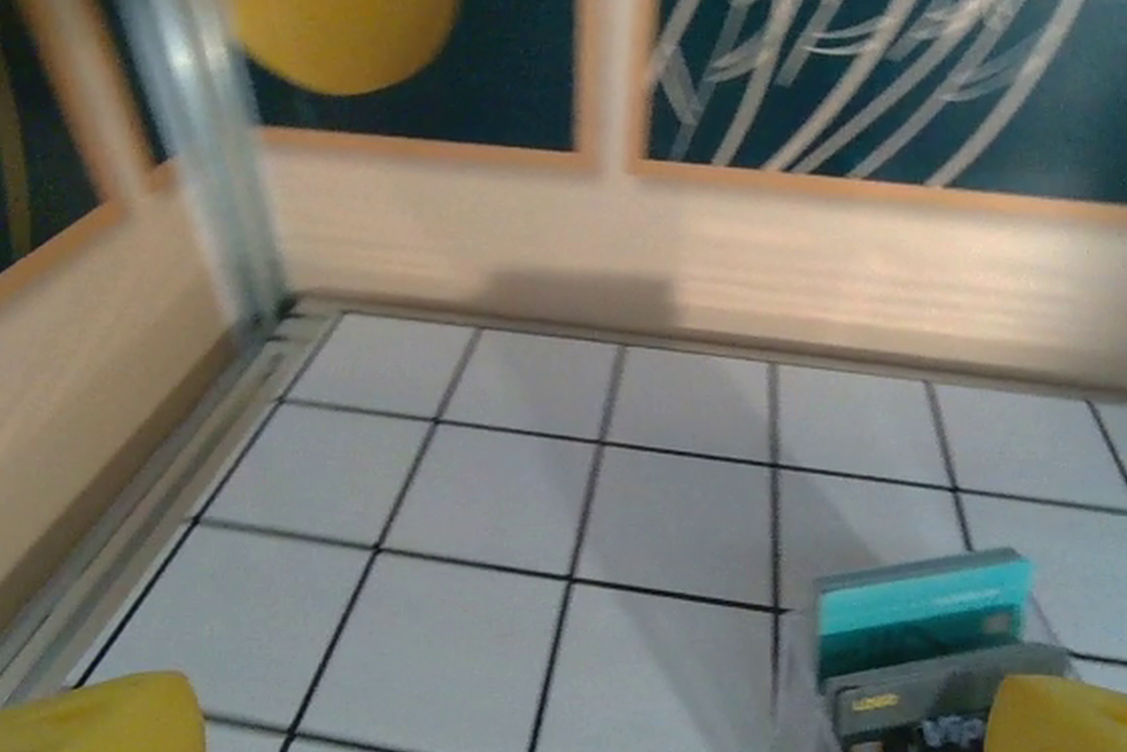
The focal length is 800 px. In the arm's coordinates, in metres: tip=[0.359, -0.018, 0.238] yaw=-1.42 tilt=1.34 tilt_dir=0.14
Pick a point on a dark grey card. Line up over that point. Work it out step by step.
Dark grey card: pixel (928, 712)
Going straight down, the gripper lands: below the image
Error right in the image ≈ 0.129 m
Error up in the image ≈ 0.103 m
Image right, in the arm's axes = (cos(yaw), sin(yaw)) = (cos(-1.42), sin(-1.42)) = (0.150, -0.989)
Image up, in the arm's axes = (-sin(yaw), cos(yaw)) = (0.989, 0.150)
Move = error right × image right + error up × image up = 0.129 × (0.150, -0.989) + 0.103 × (0.989, 0.150) = (0.121, -0.112) m
New position = tip + move = (0.359, -0.018) + (0.121, -0.112) = (0.480, -0.130) m
Length of the move = √(0.121² + (-0.112)²) = 0.165 m
Already lined up (within 0.02 m)? 0.165 ≥ 0.02, so no
